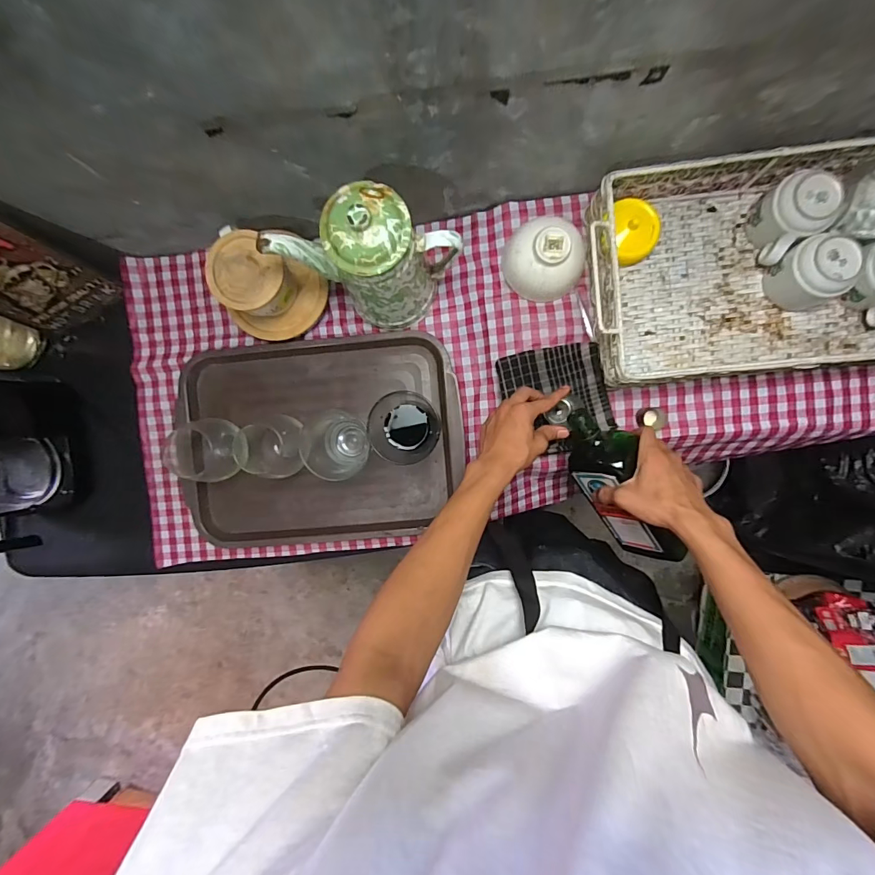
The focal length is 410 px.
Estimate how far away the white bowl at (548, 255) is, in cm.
54.5
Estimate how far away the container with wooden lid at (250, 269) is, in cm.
55.1
